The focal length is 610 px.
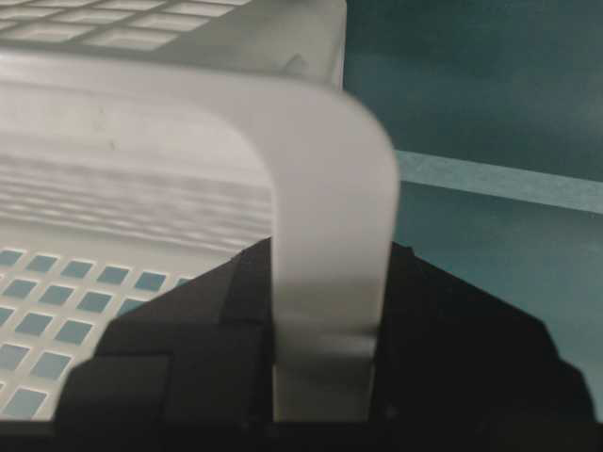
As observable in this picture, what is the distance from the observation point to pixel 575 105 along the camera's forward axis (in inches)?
7.31

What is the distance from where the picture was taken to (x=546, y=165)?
0.650 feet

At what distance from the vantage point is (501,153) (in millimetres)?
199

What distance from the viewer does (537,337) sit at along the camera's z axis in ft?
0.30

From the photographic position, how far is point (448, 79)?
0.19m

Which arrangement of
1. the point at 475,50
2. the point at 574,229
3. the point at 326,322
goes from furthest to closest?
the point at 574,229, the point at 475,50, the point at 326,322

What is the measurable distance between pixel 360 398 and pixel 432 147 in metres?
0.12

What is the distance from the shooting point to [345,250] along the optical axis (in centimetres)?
9.6

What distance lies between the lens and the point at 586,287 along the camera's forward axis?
0.22m

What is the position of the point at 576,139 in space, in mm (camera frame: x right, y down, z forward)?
(87, -30, 191)

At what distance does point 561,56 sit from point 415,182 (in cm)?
6.0

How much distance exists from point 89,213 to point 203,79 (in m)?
0.18

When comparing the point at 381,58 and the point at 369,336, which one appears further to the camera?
the point at 381,58

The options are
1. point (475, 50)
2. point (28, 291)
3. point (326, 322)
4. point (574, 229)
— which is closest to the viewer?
point (326, 322)

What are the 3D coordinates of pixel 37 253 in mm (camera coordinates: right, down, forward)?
(-107, 8, 251)

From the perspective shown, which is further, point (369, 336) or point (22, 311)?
point (22, 311)

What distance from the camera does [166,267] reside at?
9.55 inches

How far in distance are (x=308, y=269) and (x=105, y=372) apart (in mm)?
35

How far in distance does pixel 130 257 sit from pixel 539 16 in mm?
170

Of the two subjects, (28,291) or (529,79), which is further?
(28,291)

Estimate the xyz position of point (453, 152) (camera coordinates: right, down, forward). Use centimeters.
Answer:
(5.2, -2.7, 20.3)

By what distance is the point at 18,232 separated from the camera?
10.15 inches
